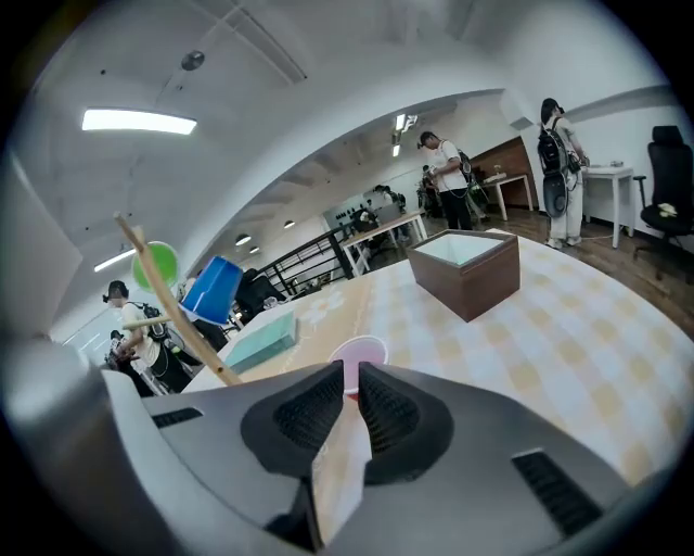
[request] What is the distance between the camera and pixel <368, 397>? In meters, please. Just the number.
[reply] 0.087
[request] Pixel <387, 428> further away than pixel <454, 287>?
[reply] nope
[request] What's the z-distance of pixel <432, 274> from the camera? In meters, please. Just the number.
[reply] 0.304
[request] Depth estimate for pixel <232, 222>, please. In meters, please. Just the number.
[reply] 2.978
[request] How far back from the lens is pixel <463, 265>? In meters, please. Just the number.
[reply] 0.205
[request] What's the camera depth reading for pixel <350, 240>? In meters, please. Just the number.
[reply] 2.561
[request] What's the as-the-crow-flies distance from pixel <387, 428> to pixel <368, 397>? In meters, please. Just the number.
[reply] 0.022
